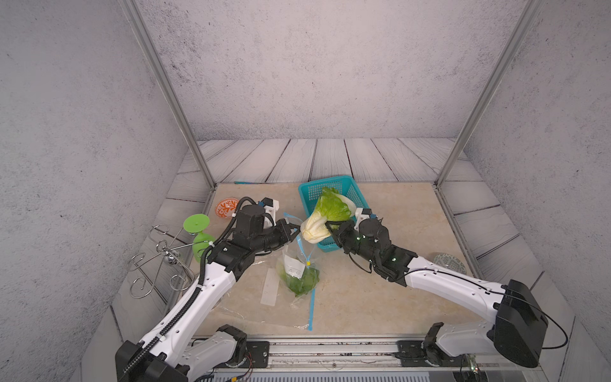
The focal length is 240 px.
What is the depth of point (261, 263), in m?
0.952
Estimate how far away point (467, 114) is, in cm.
98.8
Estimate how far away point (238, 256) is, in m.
0.524
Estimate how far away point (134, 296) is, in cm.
58.9
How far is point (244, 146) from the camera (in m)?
1.115
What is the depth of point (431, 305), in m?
0.847
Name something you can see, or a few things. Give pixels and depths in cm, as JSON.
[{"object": "metal wire cup rack", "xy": [168, 249], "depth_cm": 64.6}]
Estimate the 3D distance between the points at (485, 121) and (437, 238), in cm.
50.2
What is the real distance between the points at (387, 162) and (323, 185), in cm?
34.7
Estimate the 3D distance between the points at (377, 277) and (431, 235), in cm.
33.8
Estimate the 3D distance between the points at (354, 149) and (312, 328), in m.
0.766
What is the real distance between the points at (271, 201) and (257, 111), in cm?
46.9
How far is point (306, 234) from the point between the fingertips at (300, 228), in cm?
4.0
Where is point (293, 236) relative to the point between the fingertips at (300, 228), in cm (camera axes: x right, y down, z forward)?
-1.9, 1.7, -5.5
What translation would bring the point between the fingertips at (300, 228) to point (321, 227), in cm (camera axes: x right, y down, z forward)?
6.4, -0.4, -1.0
